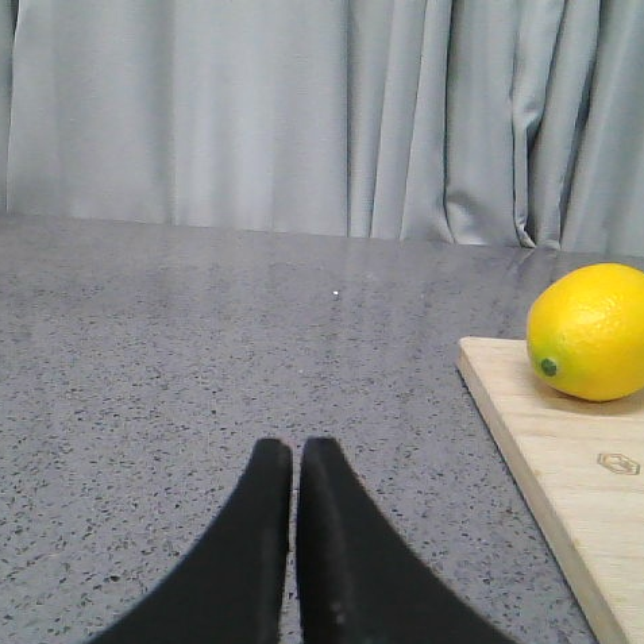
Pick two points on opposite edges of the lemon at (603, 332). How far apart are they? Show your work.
Physical span ≈ 7.1 cm
Edges: (603, 263), (603, 400)
Span in pixels = 400 - 263 = 137 px
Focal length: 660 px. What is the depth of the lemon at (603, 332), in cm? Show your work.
Depth = focal length × physical span / span in pixels = 660 × 7.1 / 137 = 34.2 cm
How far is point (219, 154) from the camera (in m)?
0.719
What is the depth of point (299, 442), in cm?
32.6
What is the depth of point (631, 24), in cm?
65.3
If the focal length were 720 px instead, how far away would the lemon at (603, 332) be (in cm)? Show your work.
Depth = focal length × physical span / span in pixels = 720 × 7.1 / 137 = 37.3 cm
